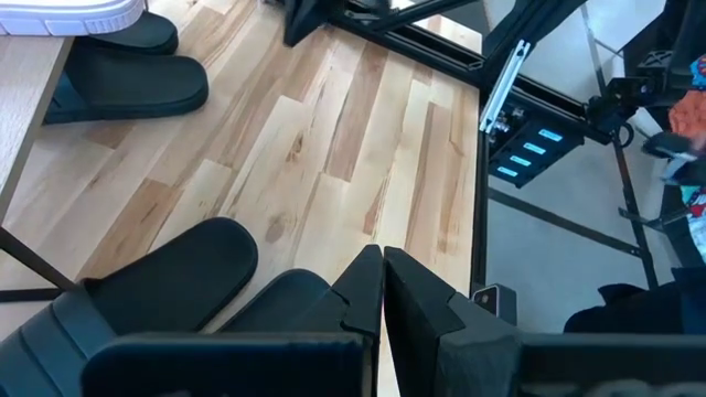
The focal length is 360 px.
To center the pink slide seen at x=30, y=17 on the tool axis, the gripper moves 24.3 cm left and 9.3 cm up.
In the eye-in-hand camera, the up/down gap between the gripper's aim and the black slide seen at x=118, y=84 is 4.3 cm up.
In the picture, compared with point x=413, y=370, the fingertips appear higher.
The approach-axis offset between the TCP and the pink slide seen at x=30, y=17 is 18.5 cm.
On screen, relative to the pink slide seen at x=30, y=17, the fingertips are lower.
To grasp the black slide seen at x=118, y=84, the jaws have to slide left.
